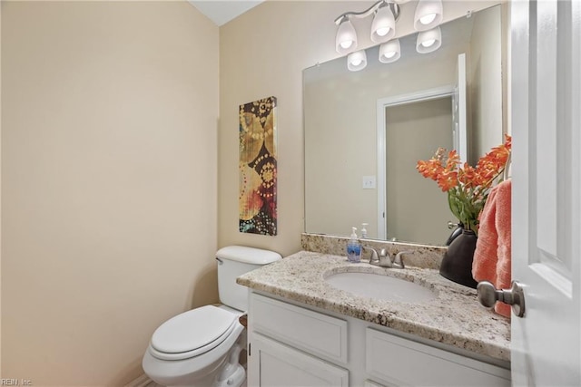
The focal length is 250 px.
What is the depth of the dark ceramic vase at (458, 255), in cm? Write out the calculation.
Edge pixels: (464, 229), (464, 286)
Real span ~ 20.0 cm
Span in pixels = 286 - 229 = 57 px
Distance from the camera = focal length * real span / span in pixels = 250 * 20.0 / 57 = 87.7 cm
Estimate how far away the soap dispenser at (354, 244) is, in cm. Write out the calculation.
Edge pixels: (353, 227), (353, 262)
Real span ~ 17.0 cm
Span in pixels = 262 - 227 = 35 px
Distance from the camera = focal length * real span / span in pixels = 250 * 17.0 / 35 = 121.4 cm
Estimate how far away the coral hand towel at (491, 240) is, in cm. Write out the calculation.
Edge pixels: (505, 180), (505, 317)
Real span ~ 39.0 cm
Span in pixels = 317 - 180 = 137 px
Distance from the camera = focal length * real span / span in pixels = 250 * 39.0 / 137 = 71.2 cm
